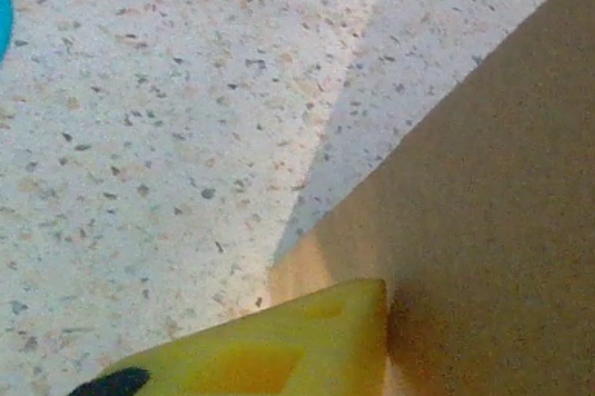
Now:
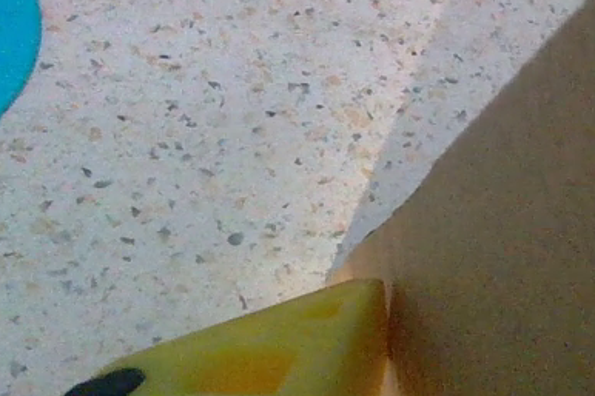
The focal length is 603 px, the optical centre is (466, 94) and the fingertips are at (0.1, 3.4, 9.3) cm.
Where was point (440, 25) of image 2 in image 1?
[376, 11]
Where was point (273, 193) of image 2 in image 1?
[239, 153]
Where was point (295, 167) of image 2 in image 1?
[257, 131]
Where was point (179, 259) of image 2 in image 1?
[158, 211]
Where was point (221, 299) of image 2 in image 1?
[199, 244]
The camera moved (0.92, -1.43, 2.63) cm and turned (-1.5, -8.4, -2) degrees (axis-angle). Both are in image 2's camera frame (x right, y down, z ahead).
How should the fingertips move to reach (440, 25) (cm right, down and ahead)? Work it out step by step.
In image 1: (376, 11)
Lens distortion: small
Corrected for the turn = (376, 11) rotated by (1.5, 8.4, 2) degrees = (468, -6)
Parallax in y = -6 − 25 = -31 px
Pixels from centre = -6 − 94 = -100 px
Depth = (focal length × move down − pixels from centre × move ahead) / parallax = (603 × (-1.43) − (-100) × 2.63) / (-31) = (-862.29 − (-263)) / (-31) = -599.29 / (-31) = 19.3 cm
Right of the camera = (x − centre x) × depth / focal length = (440 − 466) × 19.3 / 603 = -0.8 cm
Down from the camera = (y − centre y) × depth / focal length = (25 − 94) × 19.3 / 603 = -2.2 cm
From the fingertips = (right, down, depth) − fingertips = (-0.8, -2.2, 19.3) − (0.1, 3.4, 9.3) = (-0.9, -5.6, 10.0) cm
Between the fingers? no
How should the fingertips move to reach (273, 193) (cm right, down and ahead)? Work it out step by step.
In image 1: (239, 153)
Lens distortion: small
Corrected for the turn = (239, 153) rotated by (1.5, 8.4, 2) degrees = (334, 129)
Parallax in y = 129 − 193 = -64 px
Pixels from centre = 129 − 94 = 35 px
Depth = (focal length × move down − pixels from centre × move ahead) / parallax = (603 × (-1.43) − 35 × 2.63) / (-64) = (-862.29 − 92.05) / (-64) = -954.34 / (-64) = 14.9 cm
Right of the camera = (x − centre x) × depth / focal length = (273 − 466) × 14.9 / 603 = -4.8 cm
Down from the camera = (y − centre y) × depth / focal length = (193 − 94) × 14.9 / 603 = 2.4 cm
From the fingertips = (right, down, depth) − fingertips = (-4.8, 2.4, 14.9) − (0.1, 3.4, 9.3) = (-4.9, -1.0, 5.6) cm
Between the fingers? no
